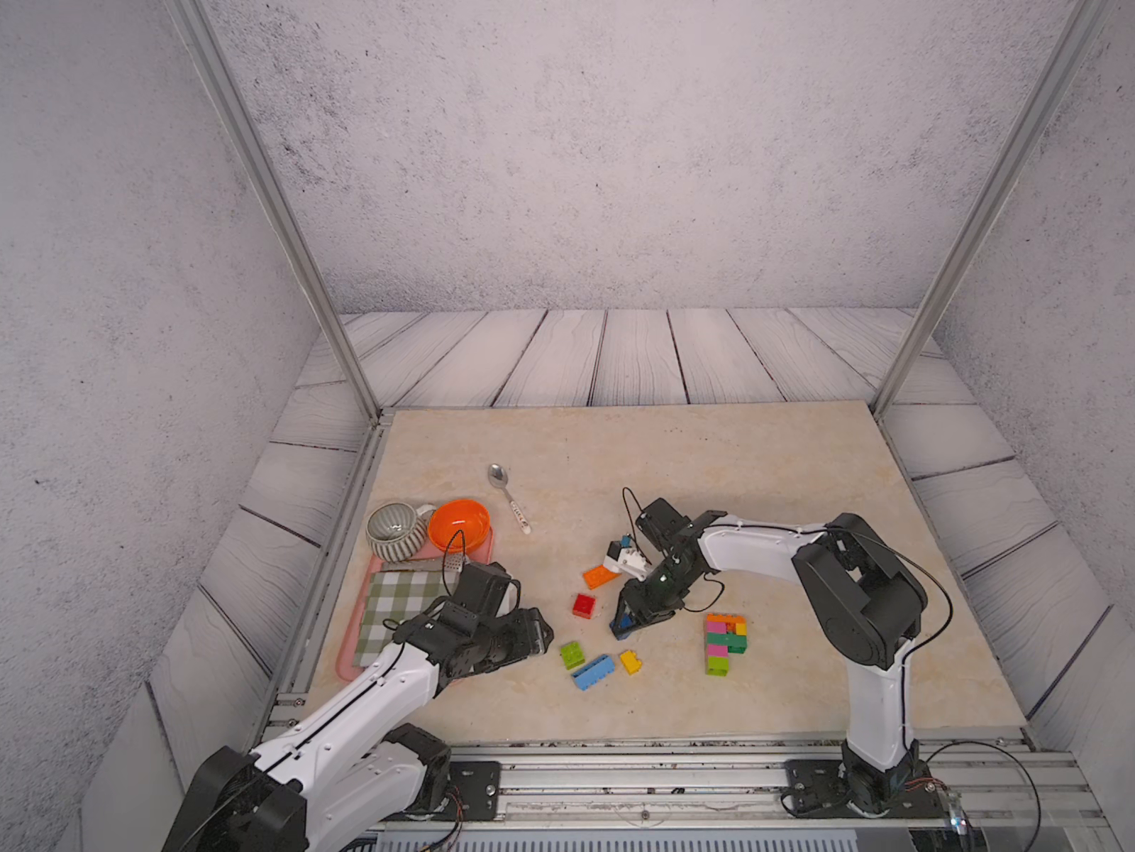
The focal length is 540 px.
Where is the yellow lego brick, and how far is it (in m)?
(629, 662), 0.858 m
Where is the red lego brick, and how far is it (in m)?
(584, 605), 0.913 m
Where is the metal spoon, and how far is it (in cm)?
(496, 472), 109.9 cm
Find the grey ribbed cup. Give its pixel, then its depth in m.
(396, 532), 1.018 m
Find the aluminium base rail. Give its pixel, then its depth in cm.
(643, 776), 76.8 cm
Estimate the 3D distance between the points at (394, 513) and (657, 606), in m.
0.523
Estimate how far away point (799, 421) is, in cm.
122.1
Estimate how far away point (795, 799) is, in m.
0.733
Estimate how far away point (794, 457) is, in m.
1.150
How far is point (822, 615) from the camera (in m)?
0.544
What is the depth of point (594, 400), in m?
1.264
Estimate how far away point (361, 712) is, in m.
0.503
